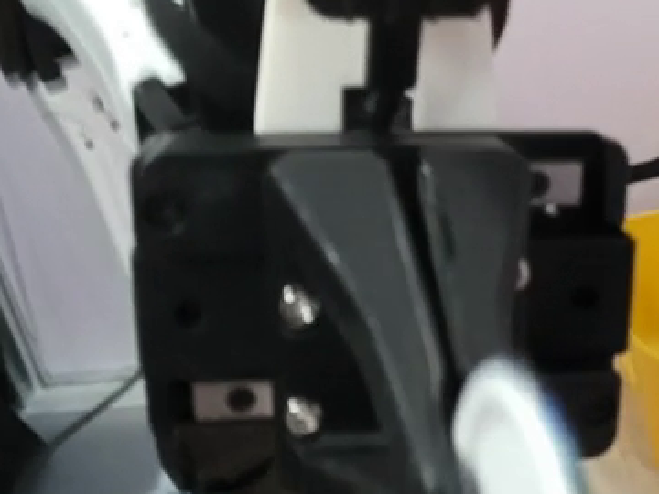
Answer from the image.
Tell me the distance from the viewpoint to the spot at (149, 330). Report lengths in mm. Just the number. 180
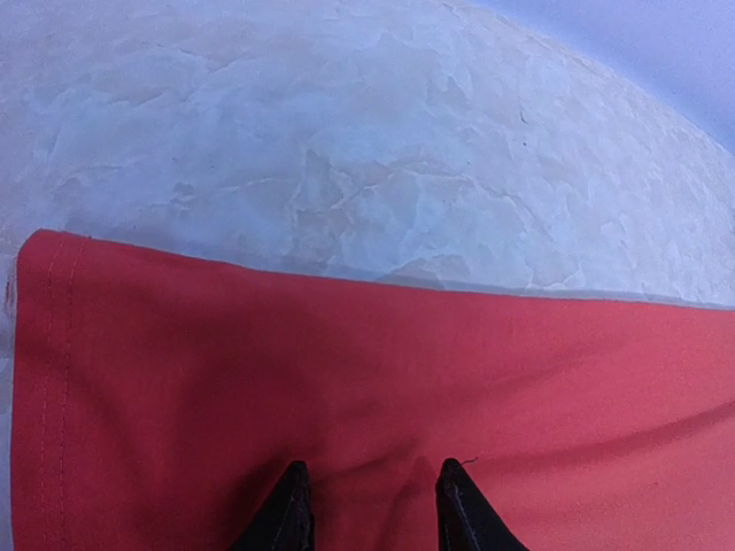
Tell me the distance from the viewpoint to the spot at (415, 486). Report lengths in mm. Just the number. 103
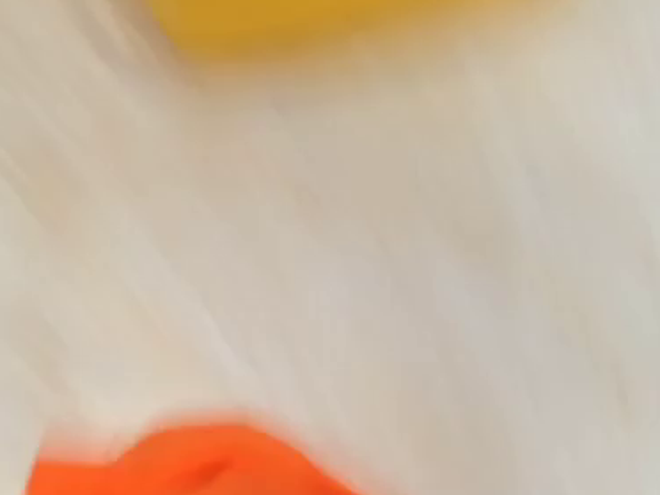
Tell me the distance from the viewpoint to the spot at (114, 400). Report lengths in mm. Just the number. 395
